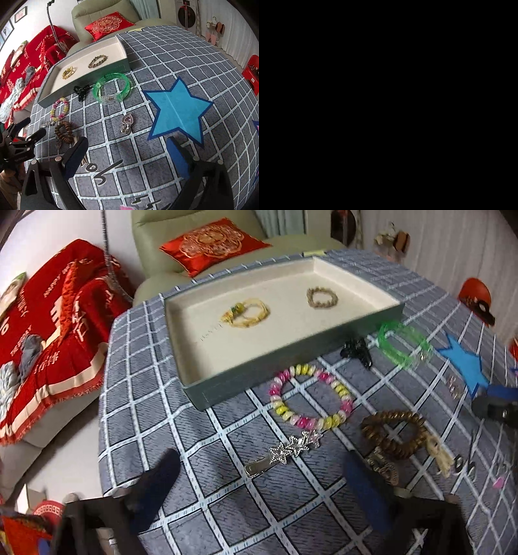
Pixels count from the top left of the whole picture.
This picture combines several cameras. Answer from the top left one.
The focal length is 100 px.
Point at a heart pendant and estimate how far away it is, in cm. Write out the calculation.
Position in the image: (126, 123)
Opposite edges: (124, 133), (130, 112)
Apparent size = sqrt((130 - 124)**2 + (133 - 112)**2) = 22 px
Real size ~ 3.4 cm
Depth = focal length * real size / apparent size = 100 * 3.4 / 22 = 15.5 cm
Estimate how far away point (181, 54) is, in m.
0.210
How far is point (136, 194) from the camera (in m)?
0.099
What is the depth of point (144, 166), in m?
0.118
